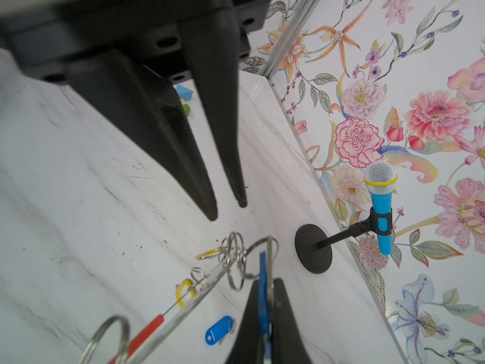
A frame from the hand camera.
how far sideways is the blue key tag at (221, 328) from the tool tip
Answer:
7.1 cm to the left.
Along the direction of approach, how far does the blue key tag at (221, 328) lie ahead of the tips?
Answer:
13.3 cm.
